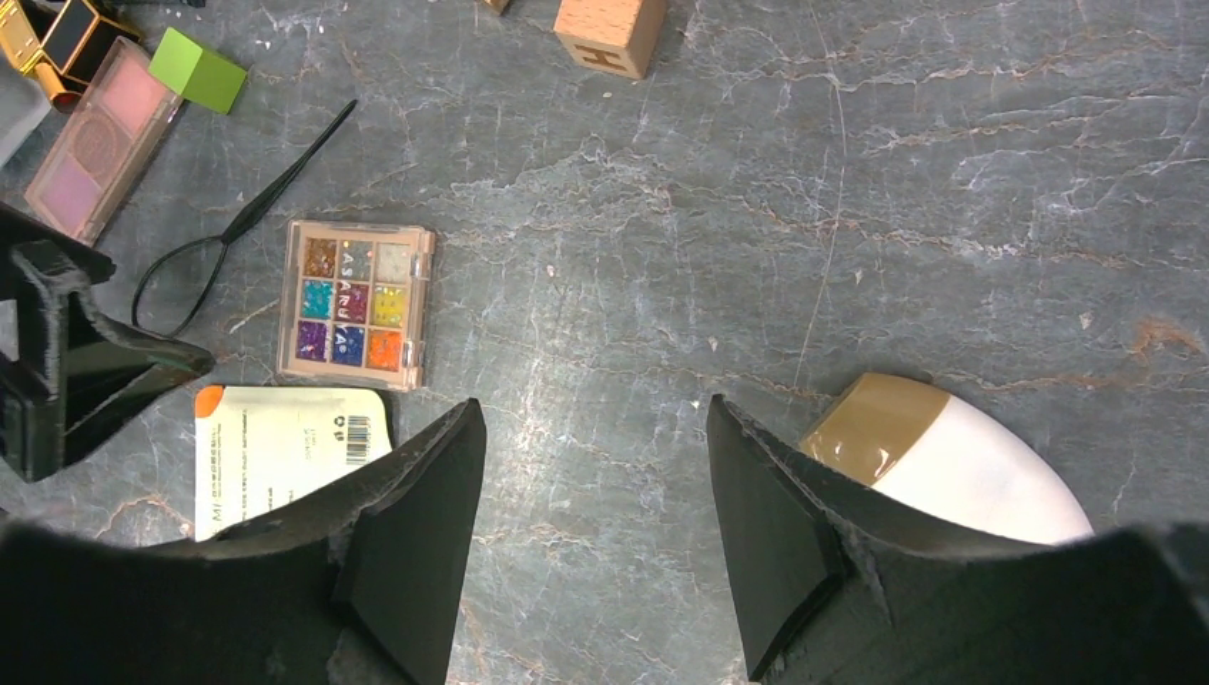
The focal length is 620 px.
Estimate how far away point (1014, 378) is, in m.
0.209
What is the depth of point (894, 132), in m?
0.219
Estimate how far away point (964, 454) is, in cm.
19.2
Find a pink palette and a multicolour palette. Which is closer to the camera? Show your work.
Pink palette: pixel (103, 150), depth ~ 31.3 cm
Multicolour palette: pixel (358, 264), depth ~ 27.5 cm
Compare the depths: 27.5 < 31.3
Answer: multicolour palette
